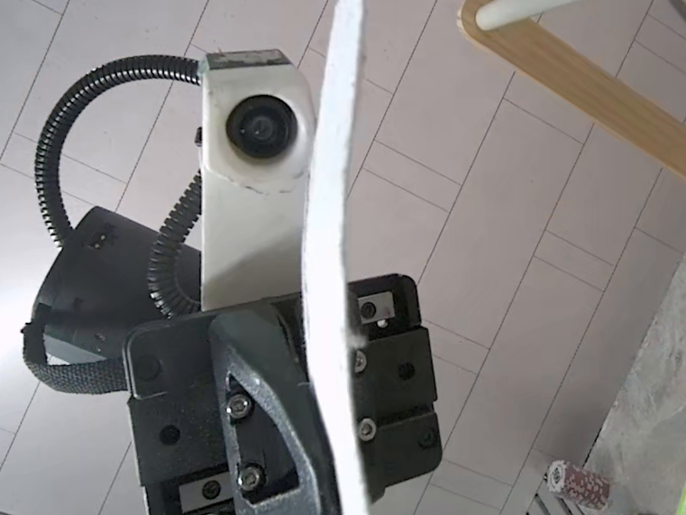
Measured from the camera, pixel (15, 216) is 801 millimetres away.
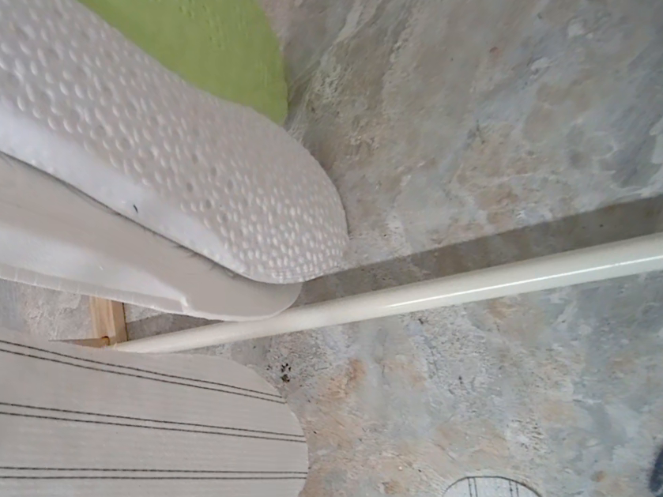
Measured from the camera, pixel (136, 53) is 183 millimetres away.
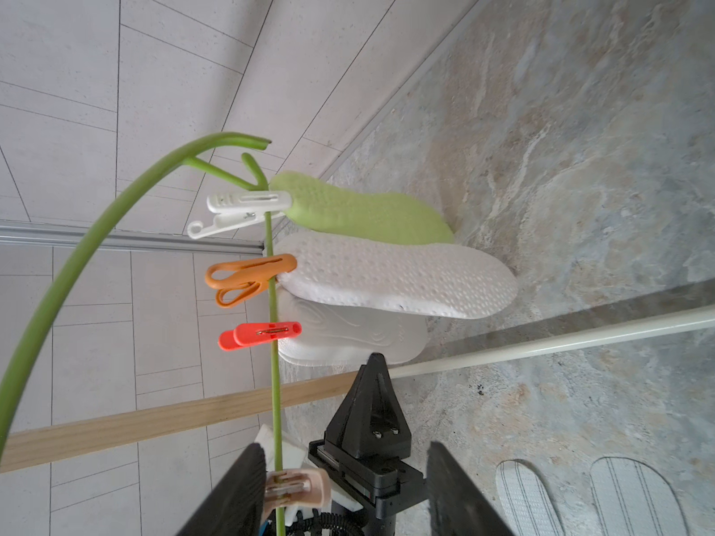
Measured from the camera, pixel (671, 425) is 239 millimetres away.
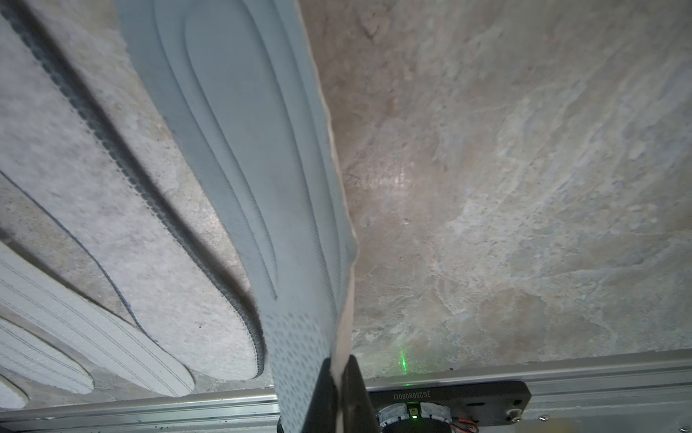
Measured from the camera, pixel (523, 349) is 190 millimetres away.
